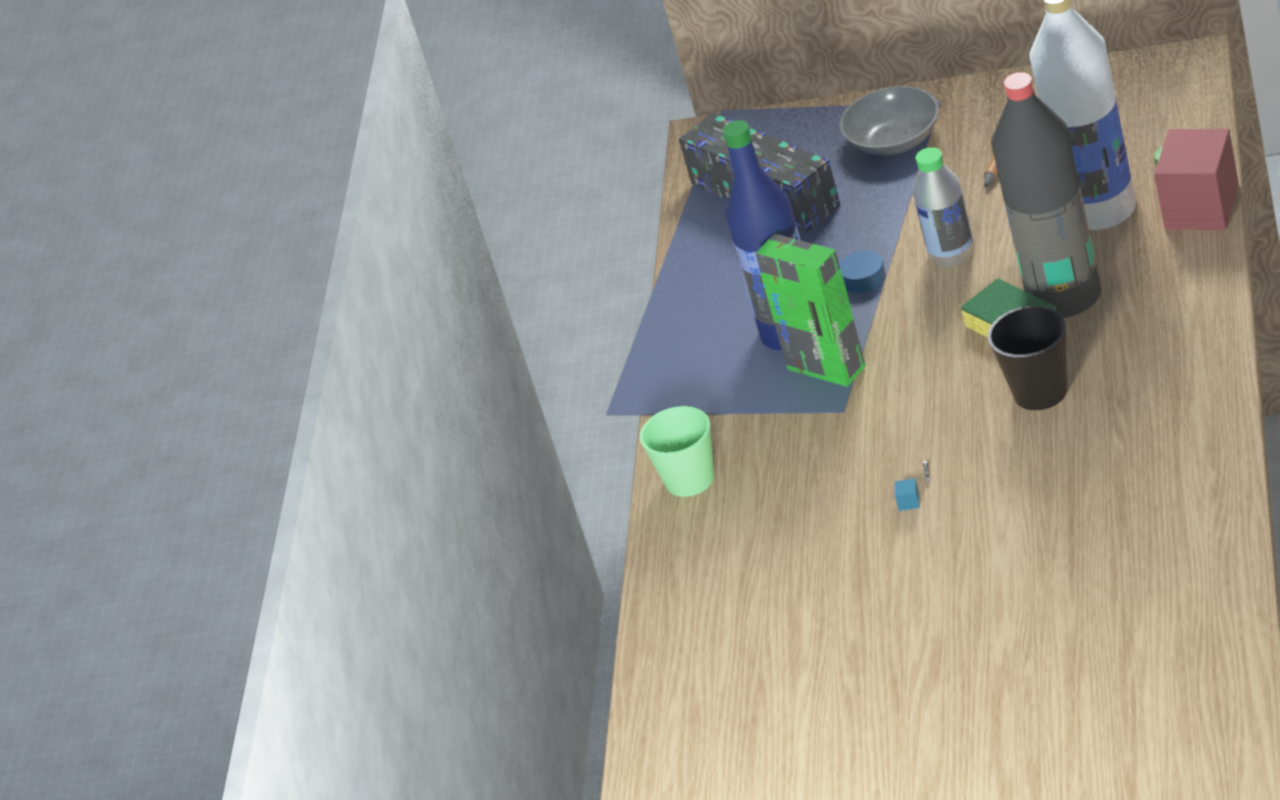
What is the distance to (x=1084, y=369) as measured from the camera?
14.255ft

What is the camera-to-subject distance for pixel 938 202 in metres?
4.484

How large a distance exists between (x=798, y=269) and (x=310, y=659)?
28.77 inches

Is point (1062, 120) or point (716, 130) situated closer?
point (1062, 120)

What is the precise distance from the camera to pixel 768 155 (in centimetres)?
467.4

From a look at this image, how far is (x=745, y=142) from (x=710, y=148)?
382mm

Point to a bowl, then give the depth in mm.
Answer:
[890, 120], 4785 mm

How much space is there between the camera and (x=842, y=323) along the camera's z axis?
14.360 feet

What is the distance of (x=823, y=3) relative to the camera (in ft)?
16.486

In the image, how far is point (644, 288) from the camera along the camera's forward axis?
236.41 inches

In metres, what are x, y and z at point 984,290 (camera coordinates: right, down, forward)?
(0.401, -0.127, 4.445)

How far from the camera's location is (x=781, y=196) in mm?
4389

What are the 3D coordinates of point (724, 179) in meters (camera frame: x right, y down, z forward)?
(0.104, -0.272, 4.723)

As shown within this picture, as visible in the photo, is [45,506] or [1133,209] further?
[45,506]

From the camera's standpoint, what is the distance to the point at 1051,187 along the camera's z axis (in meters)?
4.305

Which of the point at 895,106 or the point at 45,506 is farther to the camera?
the point at 45,506

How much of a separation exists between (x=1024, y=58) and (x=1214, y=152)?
65.0 cm

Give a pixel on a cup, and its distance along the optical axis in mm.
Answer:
(680,449), 4371 mm

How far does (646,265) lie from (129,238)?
0.960m
